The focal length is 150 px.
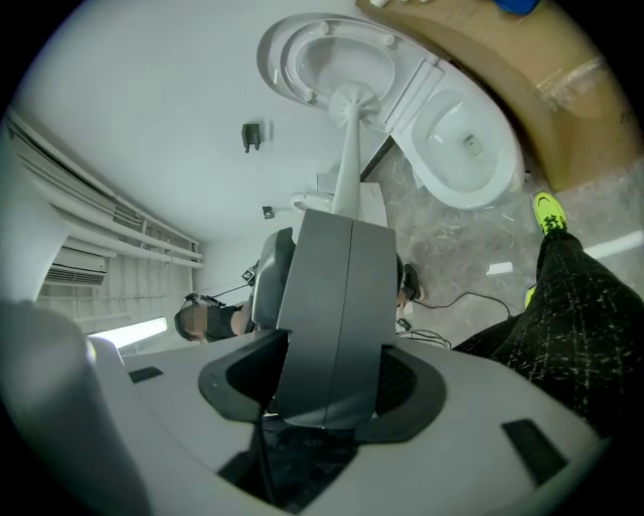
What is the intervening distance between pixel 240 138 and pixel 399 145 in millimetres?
1035

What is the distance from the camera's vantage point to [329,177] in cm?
120.1

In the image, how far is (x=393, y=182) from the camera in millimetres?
1186

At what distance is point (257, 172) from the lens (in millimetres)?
1248

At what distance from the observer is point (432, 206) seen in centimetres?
86.9

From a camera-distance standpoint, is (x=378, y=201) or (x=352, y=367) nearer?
(x=352, y=367)

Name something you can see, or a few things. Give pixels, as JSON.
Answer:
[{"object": "handle", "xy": [347, 172]}]

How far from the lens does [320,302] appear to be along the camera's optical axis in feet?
0.28

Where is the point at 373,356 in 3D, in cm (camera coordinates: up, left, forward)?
(-5.6, -2.9, 7.5)

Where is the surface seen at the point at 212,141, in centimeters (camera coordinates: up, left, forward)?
(83.0, 78.1, 79.7)

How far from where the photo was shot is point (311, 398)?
0.208ft

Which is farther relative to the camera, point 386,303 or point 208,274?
point 208,274

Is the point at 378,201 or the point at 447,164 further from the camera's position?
the point at 378,201

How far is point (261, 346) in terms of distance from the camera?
0.07 m

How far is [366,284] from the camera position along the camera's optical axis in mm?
92

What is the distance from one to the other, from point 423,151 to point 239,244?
10.329 ft

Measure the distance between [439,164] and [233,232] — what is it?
9.700ft

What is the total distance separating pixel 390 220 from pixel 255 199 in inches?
59.90
